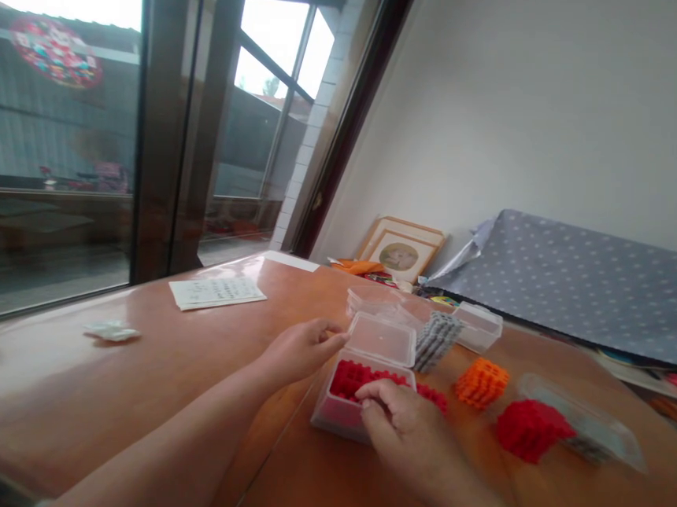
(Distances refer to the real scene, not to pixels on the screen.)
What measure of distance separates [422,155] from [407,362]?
1473 millimetres

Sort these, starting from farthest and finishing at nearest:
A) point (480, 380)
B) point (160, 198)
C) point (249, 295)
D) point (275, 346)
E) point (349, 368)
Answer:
point (160, 198), point (249, 295), point (480, 380), point (349, 368), point (275, 346)

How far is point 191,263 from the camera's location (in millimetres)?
908

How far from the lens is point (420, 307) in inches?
26.60

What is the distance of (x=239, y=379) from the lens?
0.268m

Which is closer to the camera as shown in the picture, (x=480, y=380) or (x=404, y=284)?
(x=480, y=380)

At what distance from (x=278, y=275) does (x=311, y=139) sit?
119.9 centimetres

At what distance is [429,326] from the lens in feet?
1.536

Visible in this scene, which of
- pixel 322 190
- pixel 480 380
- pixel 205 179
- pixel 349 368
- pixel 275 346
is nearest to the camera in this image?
pixel 275 346

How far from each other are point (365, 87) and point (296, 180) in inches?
27.57

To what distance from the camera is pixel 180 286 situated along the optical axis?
57.6cm

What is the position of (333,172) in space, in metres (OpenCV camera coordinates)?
(-0.026, -0.625, 1.475)

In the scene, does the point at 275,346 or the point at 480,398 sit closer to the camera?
the point at 275,346

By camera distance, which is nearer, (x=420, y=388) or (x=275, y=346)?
(x=275, y=346)

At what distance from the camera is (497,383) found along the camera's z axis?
0.403 meters

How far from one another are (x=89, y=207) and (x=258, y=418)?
3.138ft

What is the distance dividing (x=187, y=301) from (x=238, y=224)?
1.505 m

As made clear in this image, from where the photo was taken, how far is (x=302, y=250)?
5.661 feet

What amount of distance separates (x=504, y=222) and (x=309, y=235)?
3.658 feet

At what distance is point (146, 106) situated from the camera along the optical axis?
1.839 ft

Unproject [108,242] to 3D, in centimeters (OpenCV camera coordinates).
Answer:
(-73.7, -4.8, 84.4)

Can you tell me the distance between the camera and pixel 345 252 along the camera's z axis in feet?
6.298

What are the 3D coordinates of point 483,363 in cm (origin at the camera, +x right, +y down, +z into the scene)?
(26.4, 26.6, 43.7)
